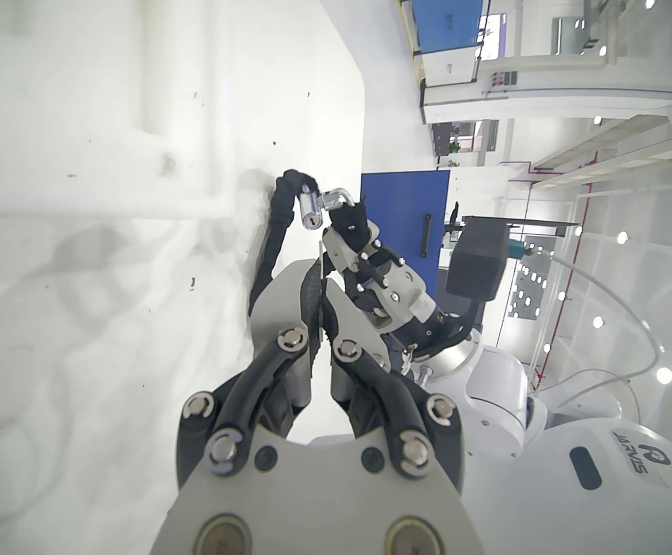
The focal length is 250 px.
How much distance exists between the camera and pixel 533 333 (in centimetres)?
579.7

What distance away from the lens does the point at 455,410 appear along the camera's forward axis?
7.2cm

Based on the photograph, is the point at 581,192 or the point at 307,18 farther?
the point at 581,192

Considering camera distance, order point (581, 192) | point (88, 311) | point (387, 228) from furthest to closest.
point (581, 192)
point (387, 228)
point (88, 311)

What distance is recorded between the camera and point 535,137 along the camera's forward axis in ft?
17.574

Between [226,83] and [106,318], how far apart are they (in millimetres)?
185

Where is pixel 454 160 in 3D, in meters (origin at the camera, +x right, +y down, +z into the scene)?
(3.455, -3.154, 6.384)

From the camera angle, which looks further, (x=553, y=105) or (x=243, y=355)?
(x=553, y=105)

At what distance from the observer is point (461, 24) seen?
10.594ft

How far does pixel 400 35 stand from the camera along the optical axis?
3236 millimetres

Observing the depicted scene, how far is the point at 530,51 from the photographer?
4141mm

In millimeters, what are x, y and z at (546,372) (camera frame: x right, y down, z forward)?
(5345, 2165, 5649)

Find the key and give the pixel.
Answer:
[321,257]

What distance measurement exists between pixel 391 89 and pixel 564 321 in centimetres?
611.3

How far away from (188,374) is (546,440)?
1.626ft

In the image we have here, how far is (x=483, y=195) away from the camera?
6353 millimetres

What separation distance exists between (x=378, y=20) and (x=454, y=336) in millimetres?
3533

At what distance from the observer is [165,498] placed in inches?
8.54
